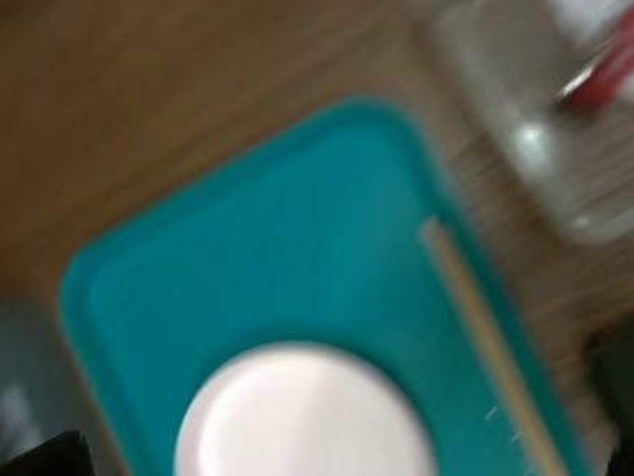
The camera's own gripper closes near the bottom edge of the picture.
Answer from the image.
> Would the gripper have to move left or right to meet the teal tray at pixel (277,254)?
Left.
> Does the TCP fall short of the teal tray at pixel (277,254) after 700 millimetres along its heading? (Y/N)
N.
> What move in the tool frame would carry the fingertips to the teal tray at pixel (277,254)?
Left: 53 millimetres / down: 82 millimetres / forward: 285 millimetres.
